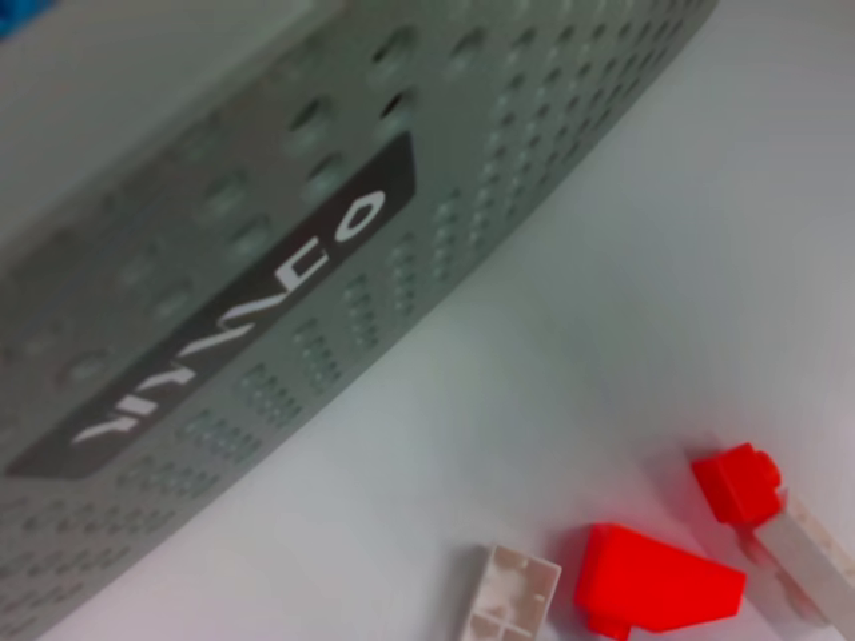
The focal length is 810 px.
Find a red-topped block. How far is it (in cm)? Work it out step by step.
Position in the image: (768, 513)
Endpoints: (725, 450), (761, 523)
Size in the image = sqrt((761 - 725)**2 + (523 - 450)**2) = 81 px
Physical size ~ 1.7 cm
Depth = focal length * physical size / size in the image = 810 * 1.7 / 81 = 17.0 cm
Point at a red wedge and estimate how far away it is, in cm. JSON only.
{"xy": [655, 588], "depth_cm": 17.6}
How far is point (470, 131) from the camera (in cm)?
10.9
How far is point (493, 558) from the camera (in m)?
0.181
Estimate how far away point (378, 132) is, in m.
0.086
